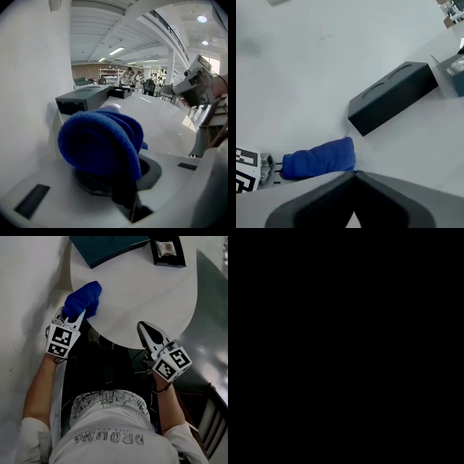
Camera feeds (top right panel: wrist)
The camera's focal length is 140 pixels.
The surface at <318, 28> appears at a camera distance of 0.492 meters.
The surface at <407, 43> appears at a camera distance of 0.786 meters.
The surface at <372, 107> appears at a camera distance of 0.339 meters.
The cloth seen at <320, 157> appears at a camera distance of 0.283 meters.
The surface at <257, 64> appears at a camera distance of 0.379 meters.
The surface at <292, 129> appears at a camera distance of 0.421 meters.
